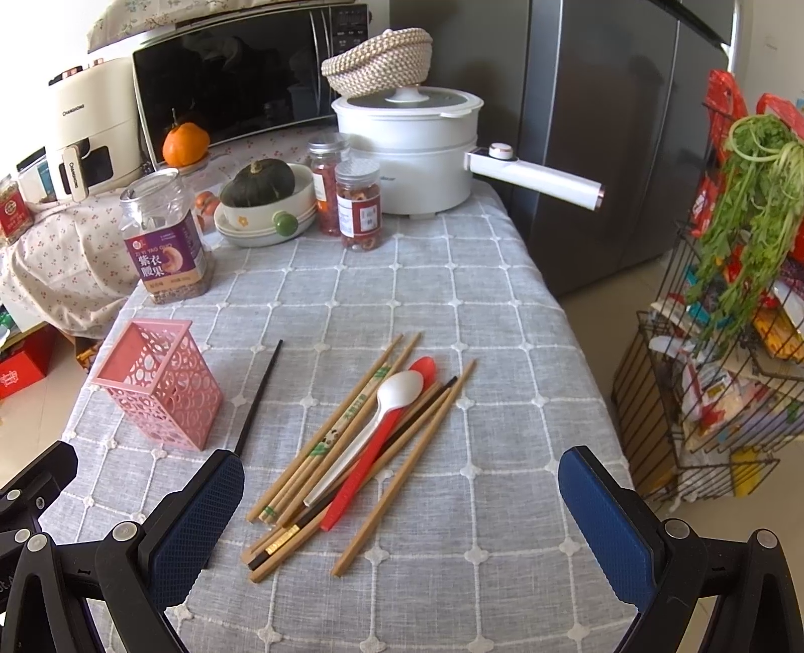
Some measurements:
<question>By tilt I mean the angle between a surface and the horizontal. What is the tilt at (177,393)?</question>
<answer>90 deg</answer>
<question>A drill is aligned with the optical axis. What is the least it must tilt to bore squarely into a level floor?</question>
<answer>46 deg</answer>
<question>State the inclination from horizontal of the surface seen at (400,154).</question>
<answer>87 deg</answer>
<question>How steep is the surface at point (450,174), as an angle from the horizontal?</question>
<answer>83 deg</answer>
